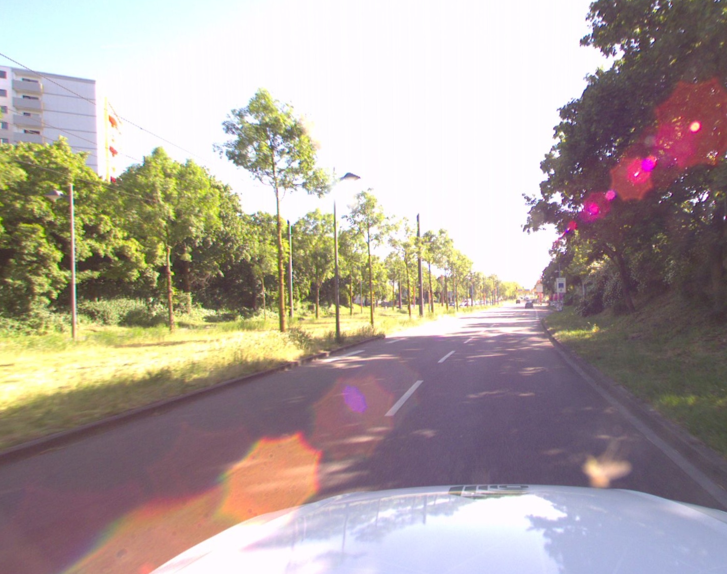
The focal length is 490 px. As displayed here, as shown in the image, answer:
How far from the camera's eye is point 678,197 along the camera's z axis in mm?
11258

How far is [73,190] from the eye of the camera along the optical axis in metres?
36.2

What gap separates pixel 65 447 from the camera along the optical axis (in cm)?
629

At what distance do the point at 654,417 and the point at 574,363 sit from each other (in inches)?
238

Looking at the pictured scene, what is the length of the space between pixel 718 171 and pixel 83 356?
18.8 m

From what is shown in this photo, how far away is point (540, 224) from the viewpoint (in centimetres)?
2504

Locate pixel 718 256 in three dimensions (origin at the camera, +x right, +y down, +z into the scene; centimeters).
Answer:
(933, -81, 1121)

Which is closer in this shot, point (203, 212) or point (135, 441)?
point (135, 441)

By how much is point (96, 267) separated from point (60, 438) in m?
36.2

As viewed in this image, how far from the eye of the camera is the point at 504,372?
10149mm

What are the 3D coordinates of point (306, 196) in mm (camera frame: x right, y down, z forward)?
(-1579, -2825, 16574)

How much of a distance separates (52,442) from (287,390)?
3.88m

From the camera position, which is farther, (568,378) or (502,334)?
(502,334)

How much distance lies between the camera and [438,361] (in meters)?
12.6

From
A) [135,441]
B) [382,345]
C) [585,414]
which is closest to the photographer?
[585,414]

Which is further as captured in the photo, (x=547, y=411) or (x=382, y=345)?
(x=382, y=345)

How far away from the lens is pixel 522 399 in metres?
7.27

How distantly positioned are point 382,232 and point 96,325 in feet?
77.7

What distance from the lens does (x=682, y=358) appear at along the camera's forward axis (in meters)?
8.56

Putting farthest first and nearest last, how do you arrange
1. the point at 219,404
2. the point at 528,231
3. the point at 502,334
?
1. the point at 528,231
2. the point at 502,334
3. the point at 219,404

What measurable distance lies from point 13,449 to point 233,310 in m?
52.6

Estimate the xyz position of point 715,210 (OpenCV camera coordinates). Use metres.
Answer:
(8.71, -1.91, 10.60)

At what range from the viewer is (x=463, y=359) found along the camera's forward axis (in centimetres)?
1294
